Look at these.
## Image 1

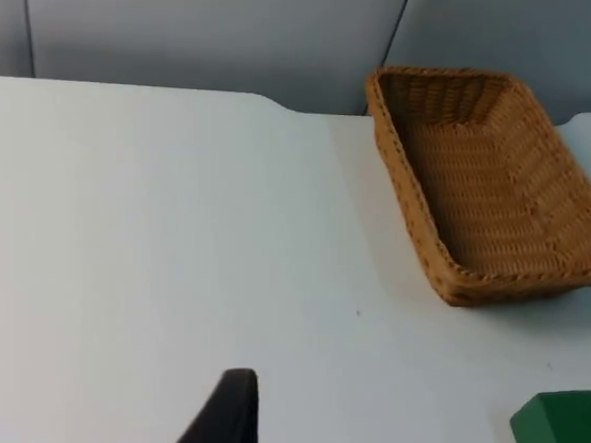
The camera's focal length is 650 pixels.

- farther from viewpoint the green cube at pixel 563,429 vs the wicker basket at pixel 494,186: the wicker basket
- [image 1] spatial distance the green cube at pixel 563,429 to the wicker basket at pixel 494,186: 304 mm
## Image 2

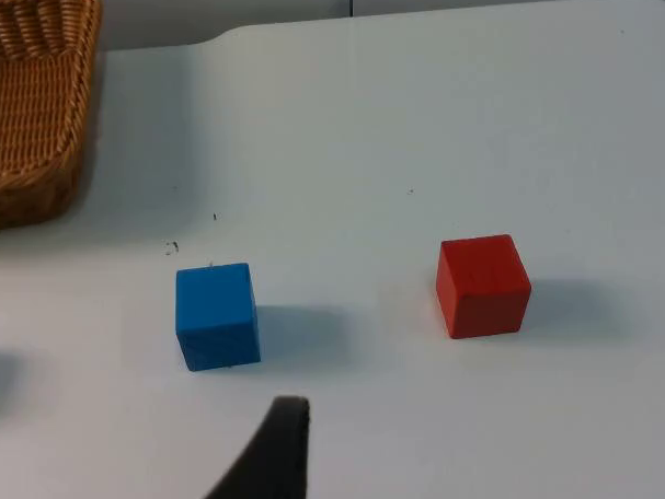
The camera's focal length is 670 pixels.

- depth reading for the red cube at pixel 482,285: 428 mm
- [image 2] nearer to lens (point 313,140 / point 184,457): point 184,457
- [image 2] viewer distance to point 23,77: 688 mm
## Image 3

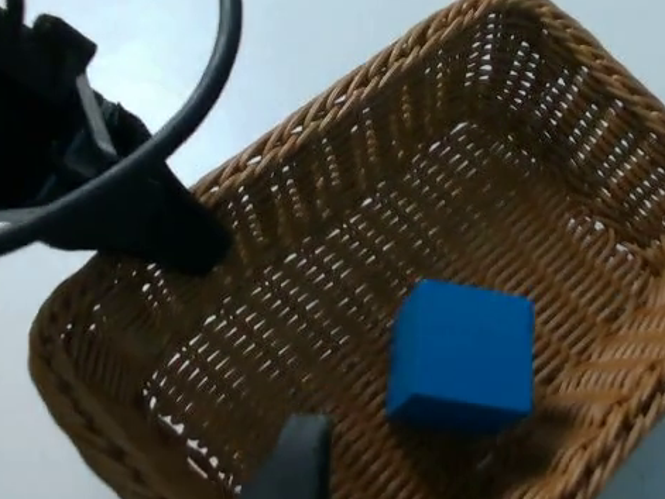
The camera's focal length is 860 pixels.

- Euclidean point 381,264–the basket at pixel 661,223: 143 mm
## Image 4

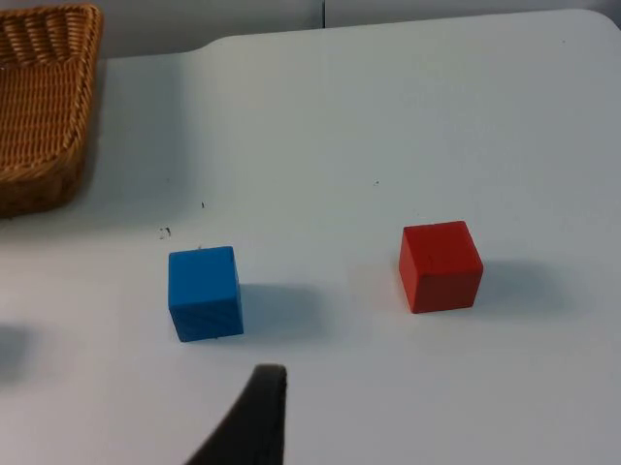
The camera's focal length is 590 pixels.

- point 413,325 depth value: 457 mm
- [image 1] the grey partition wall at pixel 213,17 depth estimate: 732 mm
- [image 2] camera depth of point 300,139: 617 mm
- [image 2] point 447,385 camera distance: 438 mm
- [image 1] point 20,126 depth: 655 mm
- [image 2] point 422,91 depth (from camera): 659 mm
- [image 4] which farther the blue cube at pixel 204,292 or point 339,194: point 339,194
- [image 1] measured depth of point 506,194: 717 mm
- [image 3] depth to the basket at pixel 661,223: 432 mm
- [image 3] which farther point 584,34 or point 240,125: point 240,125
